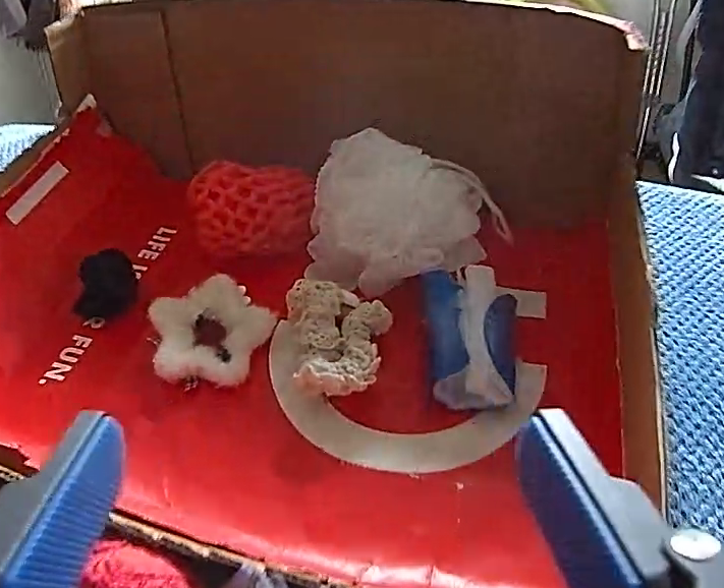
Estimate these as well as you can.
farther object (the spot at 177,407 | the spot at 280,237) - the spot at 280,237
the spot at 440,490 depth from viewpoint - 25.2cm
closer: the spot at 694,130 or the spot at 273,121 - the spot at 273,121
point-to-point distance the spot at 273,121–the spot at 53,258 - 16.5cm
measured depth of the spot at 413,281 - 35.1cm
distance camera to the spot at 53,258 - 35.2cm
